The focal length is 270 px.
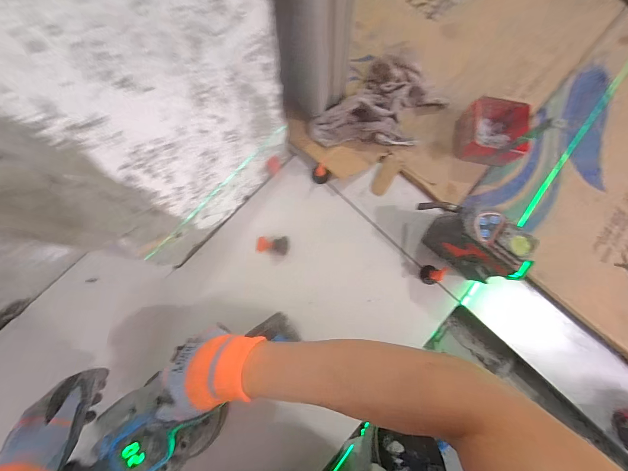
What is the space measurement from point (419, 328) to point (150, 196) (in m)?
0.44

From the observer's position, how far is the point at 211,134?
11.78 inches

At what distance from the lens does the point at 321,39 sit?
53.7cm

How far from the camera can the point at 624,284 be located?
1.548ft

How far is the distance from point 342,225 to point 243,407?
0.34m

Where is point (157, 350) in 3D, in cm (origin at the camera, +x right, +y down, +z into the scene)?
(-25.4, 18.6, 44.5)

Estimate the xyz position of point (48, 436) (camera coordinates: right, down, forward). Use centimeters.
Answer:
(-27.1, 20.6, 28.1)

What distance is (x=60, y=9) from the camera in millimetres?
137

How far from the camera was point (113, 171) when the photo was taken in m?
0.23

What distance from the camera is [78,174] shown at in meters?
0.21

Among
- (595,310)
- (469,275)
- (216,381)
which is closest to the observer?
(216,381)

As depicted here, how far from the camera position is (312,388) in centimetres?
25.0

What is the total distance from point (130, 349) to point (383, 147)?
552 mm

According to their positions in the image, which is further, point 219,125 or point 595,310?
point 595,310

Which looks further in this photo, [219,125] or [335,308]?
[335,308]

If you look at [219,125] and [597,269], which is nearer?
[219,125]

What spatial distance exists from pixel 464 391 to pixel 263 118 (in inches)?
13.98

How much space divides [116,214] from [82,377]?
0.21 m

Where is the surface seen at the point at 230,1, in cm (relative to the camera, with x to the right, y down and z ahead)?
(-6.3, -17.6, 20.7)

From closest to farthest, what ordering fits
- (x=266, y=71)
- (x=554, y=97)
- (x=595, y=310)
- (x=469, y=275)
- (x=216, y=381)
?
1. (x=216, y=381)
2. (x=266, y=71)
3. (x=469, y=275)
4. (x=595, y=310)
5. (x=554, y=97)

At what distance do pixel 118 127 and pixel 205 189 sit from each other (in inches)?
6.45

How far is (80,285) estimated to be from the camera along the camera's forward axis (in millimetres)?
457

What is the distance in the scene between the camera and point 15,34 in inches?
5.16
